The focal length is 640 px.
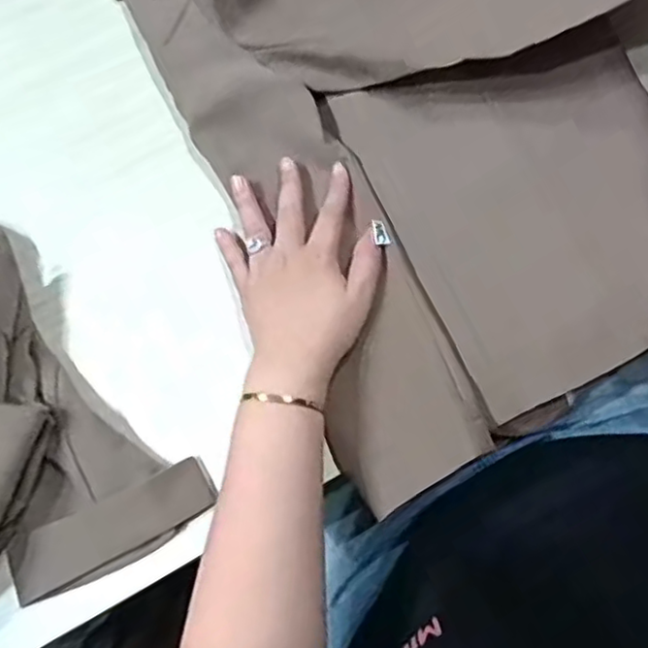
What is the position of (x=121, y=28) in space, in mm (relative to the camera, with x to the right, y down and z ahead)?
(-172, -262, 594)

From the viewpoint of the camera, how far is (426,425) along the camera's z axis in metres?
0.454

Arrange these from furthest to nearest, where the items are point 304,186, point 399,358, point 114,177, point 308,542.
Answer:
point 114,177 > point 304,186 > point 399,358 > point 308,542

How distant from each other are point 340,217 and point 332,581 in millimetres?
277

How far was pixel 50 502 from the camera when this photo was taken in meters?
0.510

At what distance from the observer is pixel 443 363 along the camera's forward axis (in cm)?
45.6

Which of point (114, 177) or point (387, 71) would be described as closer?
point (387, 71)

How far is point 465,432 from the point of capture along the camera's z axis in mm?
443

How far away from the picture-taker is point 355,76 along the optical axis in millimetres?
510

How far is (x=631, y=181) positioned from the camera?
1.563 feet

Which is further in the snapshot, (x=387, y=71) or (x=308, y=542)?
(x=387, y=71)

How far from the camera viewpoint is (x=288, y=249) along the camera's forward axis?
486 mm

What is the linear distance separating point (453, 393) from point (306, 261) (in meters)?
0.144

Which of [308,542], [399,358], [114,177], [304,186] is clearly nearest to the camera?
[308,542]

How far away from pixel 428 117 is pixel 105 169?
27.8 centimetres

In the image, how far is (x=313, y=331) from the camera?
1.482 ft

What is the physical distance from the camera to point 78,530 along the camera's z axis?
1.610 ft

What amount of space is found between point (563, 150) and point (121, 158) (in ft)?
1.229

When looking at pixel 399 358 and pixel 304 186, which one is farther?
pixel 304 186

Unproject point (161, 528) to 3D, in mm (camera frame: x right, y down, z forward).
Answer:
(-106, 139, 478)

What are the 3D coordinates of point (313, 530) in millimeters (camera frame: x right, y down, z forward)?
(-2, 128, 417)

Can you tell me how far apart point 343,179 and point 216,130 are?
11.1cm

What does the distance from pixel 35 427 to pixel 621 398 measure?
446 millimetres
